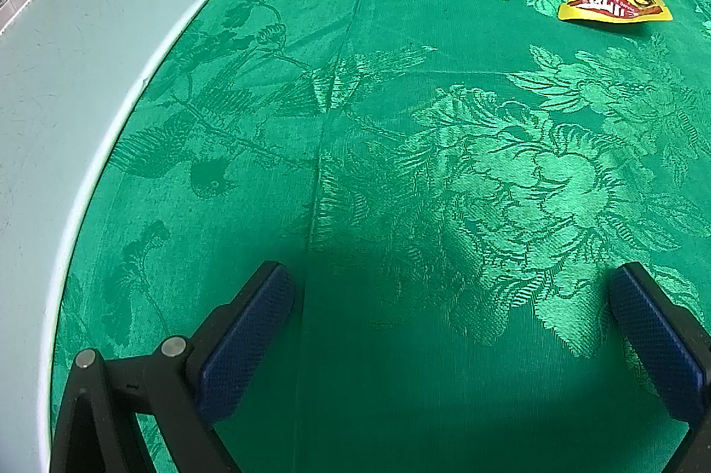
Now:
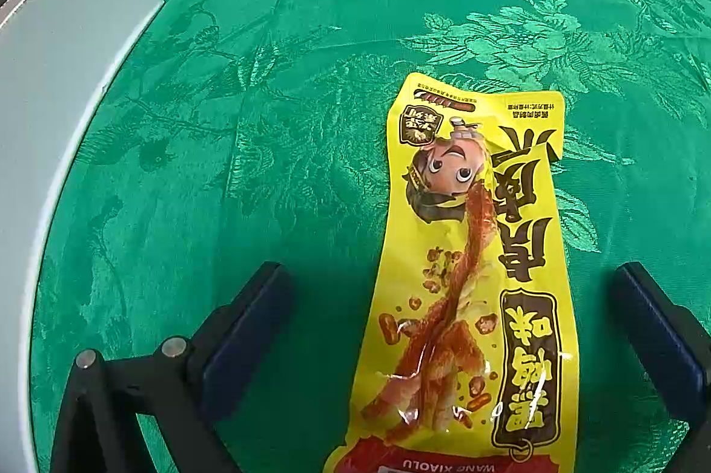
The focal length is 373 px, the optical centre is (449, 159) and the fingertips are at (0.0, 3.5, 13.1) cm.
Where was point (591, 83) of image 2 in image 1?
[699, 149]
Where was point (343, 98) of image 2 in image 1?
[448, 140]
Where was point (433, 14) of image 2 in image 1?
[539, 47]
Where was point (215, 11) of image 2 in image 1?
[280, 6]
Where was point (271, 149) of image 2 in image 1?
[364, 195]
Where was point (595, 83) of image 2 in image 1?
[703, 148]
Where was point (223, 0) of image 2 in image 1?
out of view
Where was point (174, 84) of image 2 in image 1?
[232, 91]
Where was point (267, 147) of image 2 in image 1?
[359, 191]
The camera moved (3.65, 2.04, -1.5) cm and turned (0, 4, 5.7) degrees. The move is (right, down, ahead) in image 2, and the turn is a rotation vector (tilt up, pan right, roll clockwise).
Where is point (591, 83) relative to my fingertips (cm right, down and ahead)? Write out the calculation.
Same point in image 1: (699, 149)
Lens distortion: too large to triangulate
Depth by eye: about 16.5 cm
Right of the camera: about 6.7 cm
Down from the camera: about -3.6 cm
From the fingertips = (right, down, depth) - fingertips = (6.7, -3.6, 16.5) - (0.0, 3.5, 13.1) = (6.7, -7.1, 3.4) cm
Would the fingertips close on that exact spot? no
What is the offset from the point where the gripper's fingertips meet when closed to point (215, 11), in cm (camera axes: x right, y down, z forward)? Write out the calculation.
Same point in image 1: (280, 6)
Lens distortion: too large to triangulate
Depth by eye: about 21.9 cm
Right of the camera: about -17.2 cm
Down from the camera: about -10.9 cm
From the fingertips = (right, down, depth) - fingertips = (-17.2, -10.9, 21.9) - (0.0, 3.5, 13.1) = (-17.2, -14.4, 8.8) cm
Would the fingertips close on that exact spot? no
